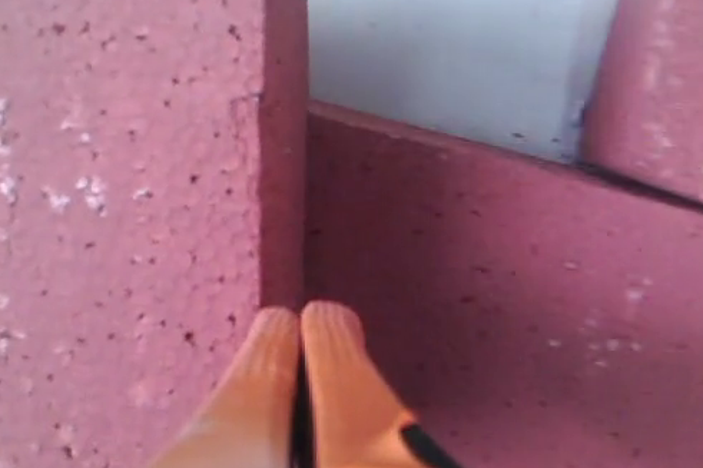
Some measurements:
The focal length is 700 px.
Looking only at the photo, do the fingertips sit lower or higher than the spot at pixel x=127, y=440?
higher
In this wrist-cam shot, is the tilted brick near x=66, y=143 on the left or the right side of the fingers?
left
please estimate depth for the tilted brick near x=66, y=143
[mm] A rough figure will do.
128
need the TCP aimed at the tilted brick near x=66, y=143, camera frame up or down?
up
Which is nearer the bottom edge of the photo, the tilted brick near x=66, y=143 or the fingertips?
the fingertips
